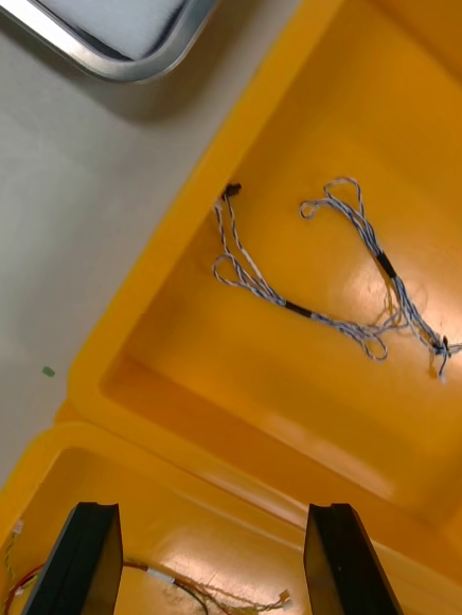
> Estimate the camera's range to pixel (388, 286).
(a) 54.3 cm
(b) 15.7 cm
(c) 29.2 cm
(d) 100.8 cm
(c) 29.2 cm
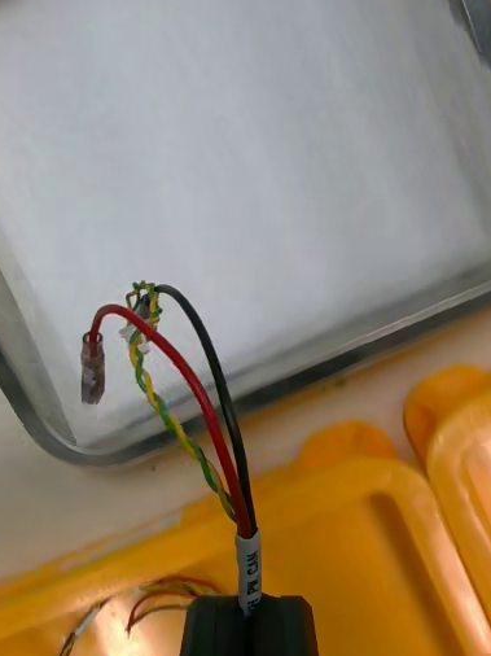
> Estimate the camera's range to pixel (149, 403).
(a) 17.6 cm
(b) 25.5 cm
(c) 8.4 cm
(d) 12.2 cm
(b) 25.5 cm
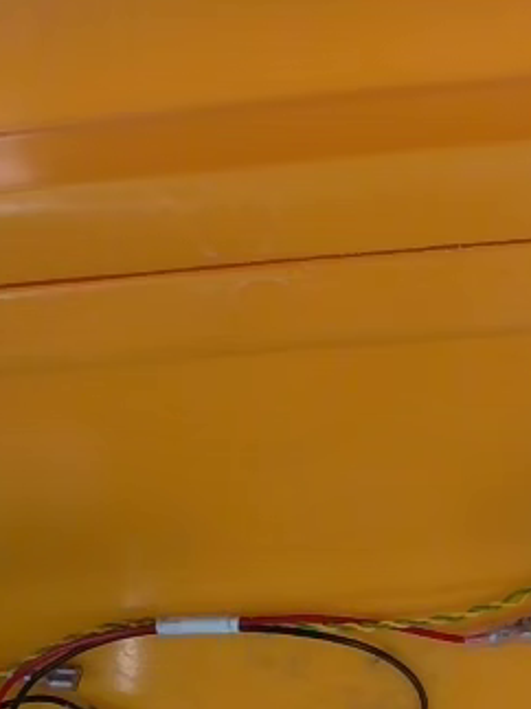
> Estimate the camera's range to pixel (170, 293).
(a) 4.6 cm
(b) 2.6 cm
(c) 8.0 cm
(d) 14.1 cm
(d) 14.1 cm
